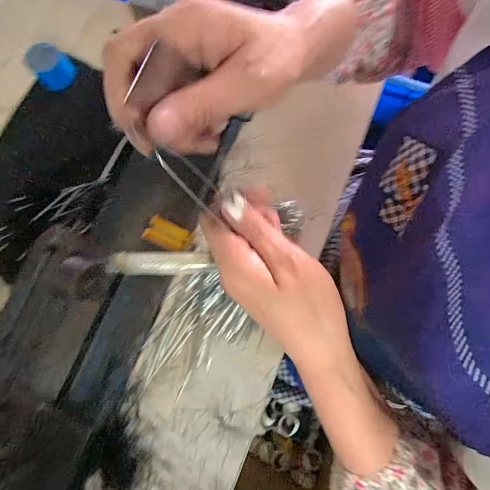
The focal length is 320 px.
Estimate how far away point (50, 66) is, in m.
0.420
